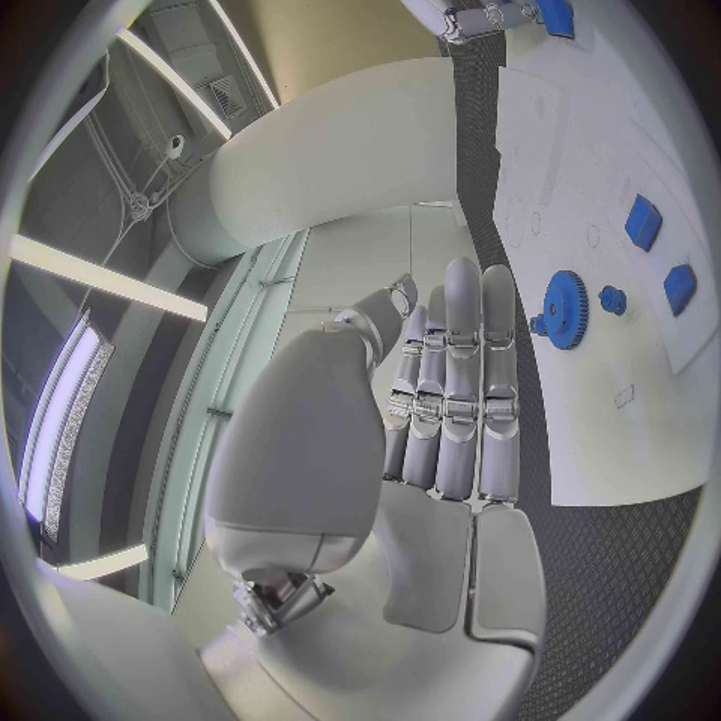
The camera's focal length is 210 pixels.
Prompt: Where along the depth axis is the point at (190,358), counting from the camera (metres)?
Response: 1.117 m

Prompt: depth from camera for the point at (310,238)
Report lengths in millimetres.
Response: 1702 mm

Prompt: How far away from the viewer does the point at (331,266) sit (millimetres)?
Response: 1470 mm

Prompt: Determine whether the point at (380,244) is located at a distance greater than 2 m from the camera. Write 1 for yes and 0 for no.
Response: 0

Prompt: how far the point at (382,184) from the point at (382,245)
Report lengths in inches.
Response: 15.9 in

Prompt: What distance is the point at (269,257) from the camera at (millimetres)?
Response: 2057 mm

